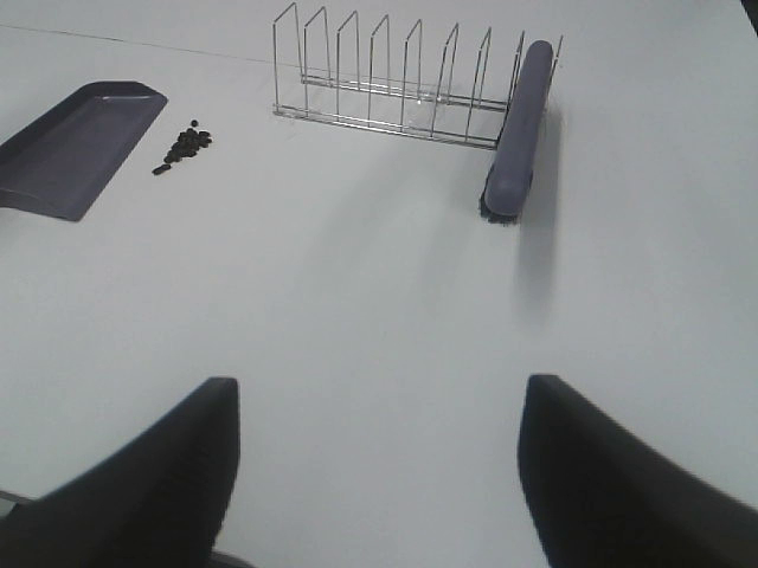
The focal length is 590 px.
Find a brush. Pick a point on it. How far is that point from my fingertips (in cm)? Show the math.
Where the fingertips would meet: pixel (380, 417), depth ~ 12.0 cm
Brush: pixel (519, 124), depth ~ 49.9 cm
Forward = object depth - fingertip depth = 49.9 - 12.0 = 37.9 cm
Right of the fingertips ~ 11.7 cm
Down from the fingertips ~ -14.8 cm
Straight-line distance = sqrt(forward**2 + right**2 + down**2) = sqrt(37.9**2 + 11.7**2 + (-14.8)**2) = 42.3 cm
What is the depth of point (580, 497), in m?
0.09
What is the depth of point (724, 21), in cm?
87.0
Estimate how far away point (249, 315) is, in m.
0.46
